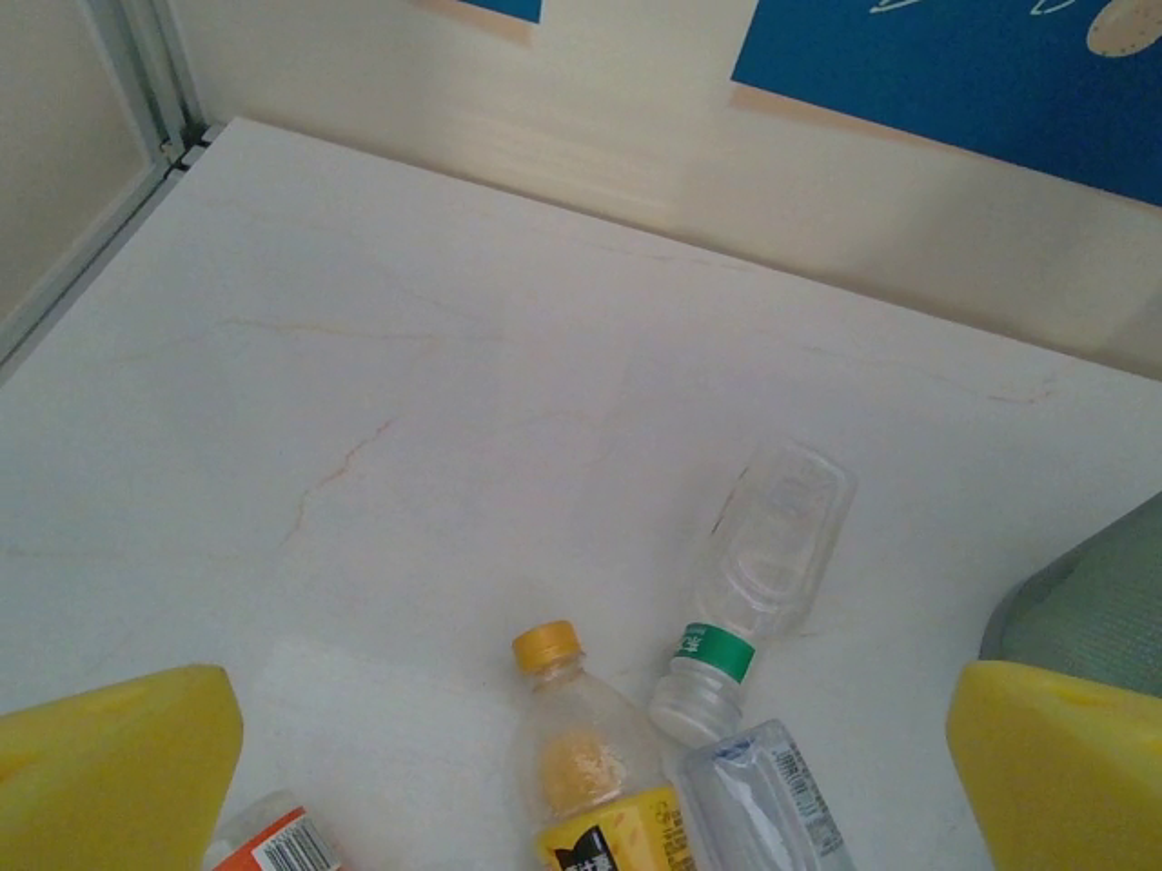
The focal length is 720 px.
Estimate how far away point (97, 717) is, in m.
0.075
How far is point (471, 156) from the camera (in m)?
0.530
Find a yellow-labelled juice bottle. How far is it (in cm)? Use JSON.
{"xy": [600, 797], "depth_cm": 28.3}
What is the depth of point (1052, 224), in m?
0.474
